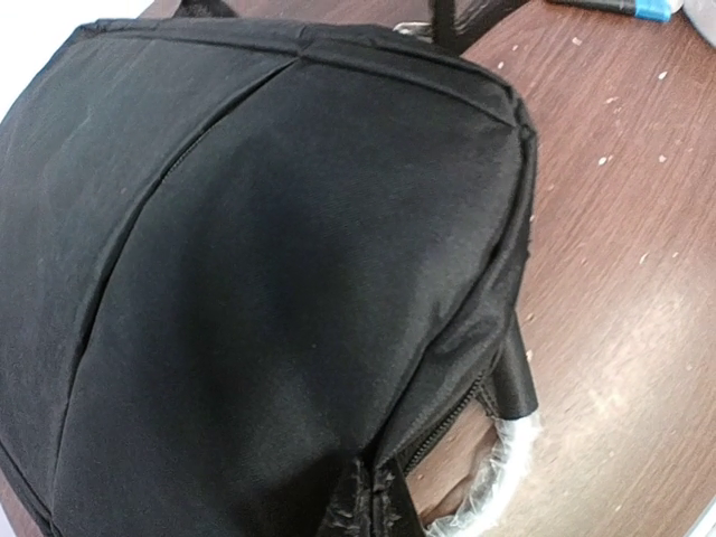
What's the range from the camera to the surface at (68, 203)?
12.5 cm
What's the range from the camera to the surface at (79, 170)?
12.9 cm
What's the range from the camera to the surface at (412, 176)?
10.1 cm
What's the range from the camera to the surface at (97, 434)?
9.9 cm
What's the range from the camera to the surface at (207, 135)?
12.0 cm
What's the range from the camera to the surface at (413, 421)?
8.8 cm
